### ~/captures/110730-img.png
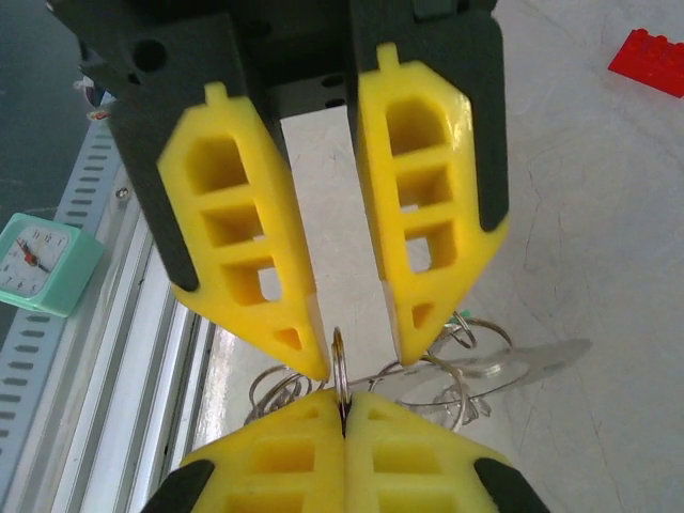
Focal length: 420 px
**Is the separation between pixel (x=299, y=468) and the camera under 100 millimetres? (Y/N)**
Y

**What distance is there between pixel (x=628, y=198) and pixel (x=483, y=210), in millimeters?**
Around 310 millimetres.

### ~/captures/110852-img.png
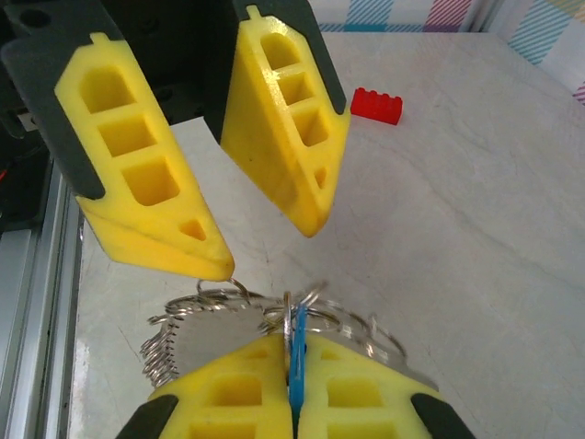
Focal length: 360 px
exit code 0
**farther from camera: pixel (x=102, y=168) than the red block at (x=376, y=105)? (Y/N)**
N

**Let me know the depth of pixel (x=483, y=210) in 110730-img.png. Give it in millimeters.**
83 millimetres or so.

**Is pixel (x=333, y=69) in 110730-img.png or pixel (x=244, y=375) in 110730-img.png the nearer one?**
It's pixel (x=333, y=69) in 110730-img.png.

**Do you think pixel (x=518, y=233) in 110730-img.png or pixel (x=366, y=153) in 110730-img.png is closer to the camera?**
It looks like pixel (x=366, y=153) in 110730-img.png is nearer.

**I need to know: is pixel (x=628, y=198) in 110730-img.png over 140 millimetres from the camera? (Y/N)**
Y

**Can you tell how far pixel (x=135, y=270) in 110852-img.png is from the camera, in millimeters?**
I'd say 291 millimetres.

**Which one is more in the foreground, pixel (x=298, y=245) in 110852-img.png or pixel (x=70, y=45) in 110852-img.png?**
It's pixel (x=70, y=45) in 110852-img.png.

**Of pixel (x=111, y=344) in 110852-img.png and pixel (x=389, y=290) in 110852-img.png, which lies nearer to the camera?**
Going with pixel (x=111, y=344) in 110852-img.png.

